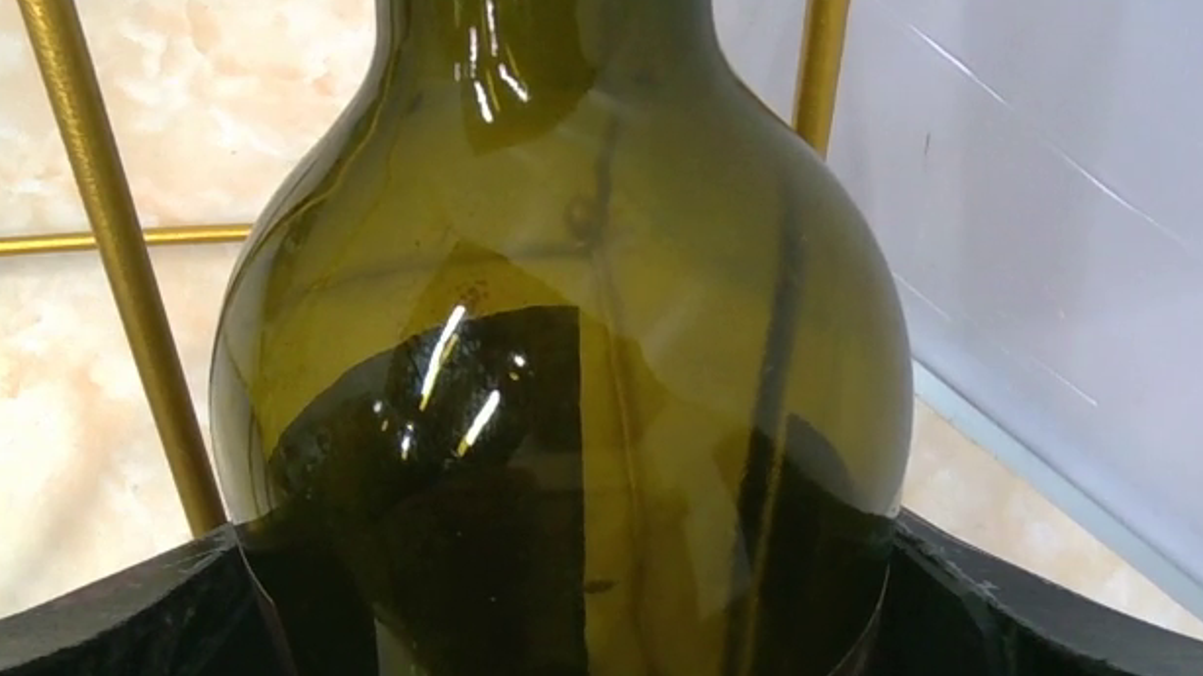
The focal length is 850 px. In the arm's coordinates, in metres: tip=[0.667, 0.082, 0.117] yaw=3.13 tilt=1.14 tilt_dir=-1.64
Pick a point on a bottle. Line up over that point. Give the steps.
Bottle: pixel (563, 375)
Where the gripper would land: (580, 489)
Error right in the image ~ -0.011 m
Error up in the image ~ -0.001 m
Image right, in the arm's axes = (cos(yaw), sin(yaw)) = (cos(3.13), sin(3.13)) = (-1.000, 0.012)
Image up, in the arm's axes = (-sin(yaw), cos(yaw)) = (-0.012, -1.000)
Move = error right * image right + error up * image up = -0.011 * (-1.000, 0.012) + (-0.001) * (-0.012, -1.000) = (0.011, 0.001) m
New position = tip + move = (0.667, 0.082) + (0.011, 0.001) = (0.678, 0.083) m
Distance to move = sqrt(0.011**2 + 0.001**2) = 0.011 m
Already lined up (within 0.02 m)? 0.011 < 0.02, so yes
